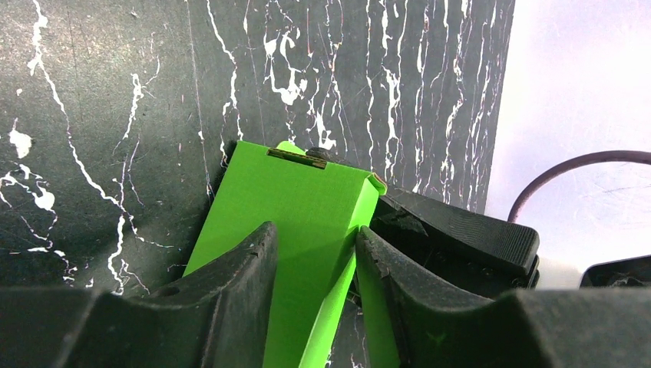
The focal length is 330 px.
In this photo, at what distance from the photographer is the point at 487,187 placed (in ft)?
2.137

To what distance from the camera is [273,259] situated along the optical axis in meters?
0.132

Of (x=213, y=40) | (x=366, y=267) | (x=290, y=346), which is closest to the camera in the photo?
(x=366, y=267)

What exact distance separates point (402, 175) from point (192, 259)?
24.3 centimetres

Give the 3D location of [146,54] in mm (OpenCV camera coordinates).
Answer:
(-74, -57, 140)

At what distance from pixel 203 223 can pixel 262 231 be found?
68 millimetres

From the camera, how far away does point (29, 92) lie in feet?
0.374

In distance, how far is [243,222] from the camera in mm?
162

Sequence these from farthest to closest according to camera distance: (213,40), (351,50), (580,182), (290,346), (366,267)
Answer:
(580,182) → (351,50) → (213,40) → (290,346) → (366,267)

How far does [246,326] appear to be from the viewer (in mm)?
87

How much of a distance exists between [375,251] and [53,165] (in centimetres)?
12.2

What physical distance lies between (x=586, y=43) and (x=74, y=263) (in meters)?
0.707

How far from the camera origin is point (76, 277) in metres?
0.136

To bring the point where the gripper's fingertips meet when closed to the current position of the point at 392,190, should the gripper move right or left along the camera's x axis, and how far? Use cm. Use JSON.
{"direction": "right", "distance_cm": 4.1}

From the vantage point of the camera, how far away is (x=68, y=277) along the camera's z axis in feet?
0.441

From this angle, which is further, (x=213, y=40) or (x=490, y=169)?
(x=490, y=169)

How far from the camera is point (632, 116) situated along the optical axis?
512 mm

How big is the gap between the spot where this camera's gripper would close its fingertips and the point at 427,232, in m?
0.067

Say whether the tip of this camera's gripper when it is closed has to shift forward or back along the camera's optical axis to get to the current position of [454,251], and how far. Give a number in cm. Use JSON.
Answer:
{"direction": "forward", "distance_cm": 2.7}

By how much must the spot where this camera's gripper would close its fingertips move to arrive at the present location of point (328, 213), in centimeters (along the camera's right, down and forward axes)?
(0.6, -0.6, -0.3)

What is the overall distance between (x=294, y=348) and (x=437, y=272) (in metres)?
0.090

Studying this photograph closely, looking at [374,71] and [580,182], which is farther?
[580,182]

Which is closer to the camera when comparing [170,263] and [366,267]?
[366,267]

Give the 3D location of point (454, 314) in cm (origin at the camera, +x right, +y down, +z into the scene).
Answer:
(1.9, 1.8, 4.6)

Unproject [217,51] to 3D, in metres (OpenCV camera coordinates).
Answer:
(-0.051, -0.068, 0.165)

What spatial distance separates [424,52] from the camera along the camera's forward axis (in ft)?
1.096

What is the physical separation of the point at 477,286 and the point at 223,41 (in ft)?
0.589
